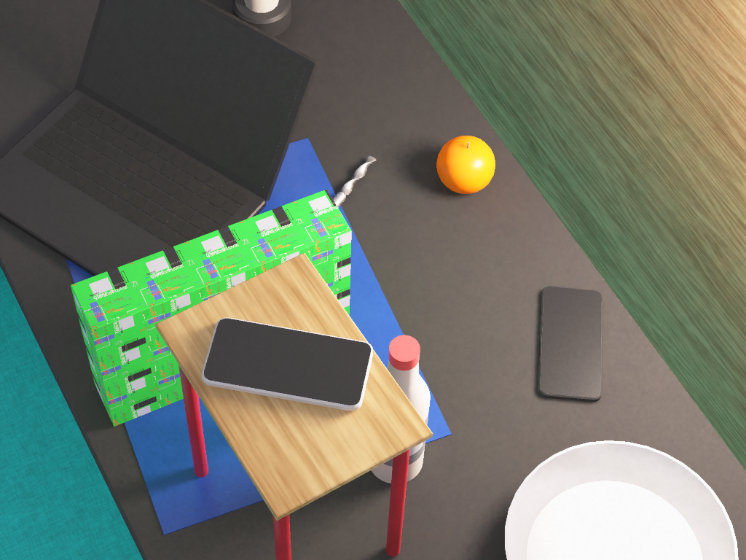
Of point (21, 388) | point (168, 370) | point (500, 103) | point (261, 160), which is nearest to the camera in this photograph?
point (168, 370)

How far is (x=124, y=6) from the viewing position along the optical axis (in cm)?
188.9

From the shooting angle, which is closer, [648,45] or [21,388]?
[648,45]

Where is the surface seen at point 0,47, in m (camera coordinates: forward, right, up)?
(2.009, -0.482, 0.301)

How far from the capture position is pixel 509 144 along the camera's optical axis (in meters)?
2.457

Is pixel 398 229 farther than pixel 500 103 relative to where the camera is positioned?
No

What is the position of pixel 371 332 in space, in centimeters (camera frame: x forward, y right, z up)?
(177.9, -0.1, -6.1)

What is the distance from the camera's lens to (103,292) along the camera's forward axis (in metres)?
1.562

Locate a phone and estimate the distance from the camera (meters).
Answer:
[288, 364], 1.420 meters

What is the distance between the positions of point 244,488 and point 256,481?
0.309 meters

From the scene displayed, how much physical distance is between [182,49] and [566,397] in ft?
2.025

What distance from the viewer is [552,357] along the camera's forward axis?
5.771ft

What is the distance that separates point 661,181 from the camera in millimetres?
2055

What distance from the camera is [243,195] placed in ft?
6.129

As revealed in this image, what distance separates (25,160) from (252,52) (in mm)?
314

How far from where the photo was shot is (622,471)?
65.86 inches

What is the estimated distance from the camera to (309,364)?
142.0 centimetres

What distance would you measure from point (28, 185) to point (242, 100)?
27.9cm
